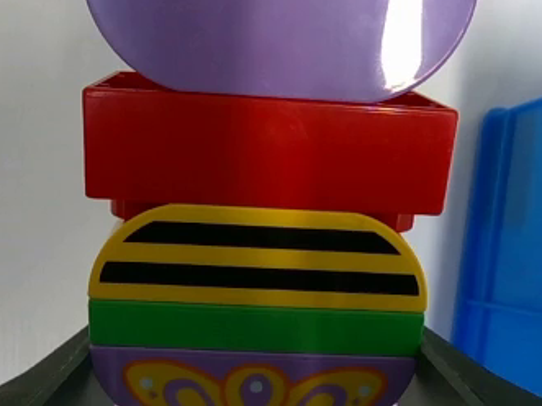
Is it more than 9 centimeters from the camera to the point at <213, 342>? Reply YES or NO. YES.
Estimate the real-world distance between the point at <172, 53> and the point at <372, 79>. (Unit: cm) 3.4
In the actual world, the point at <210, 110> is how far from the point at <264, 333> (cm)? 4.2
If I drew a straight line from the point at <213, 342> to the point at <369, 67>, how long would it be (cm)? 5.7
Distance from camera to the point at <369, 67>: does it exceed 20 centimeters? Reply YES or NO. NO.
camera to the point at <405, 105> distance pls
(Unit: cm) 11.4
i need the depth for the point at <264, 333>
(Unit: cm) 11.9
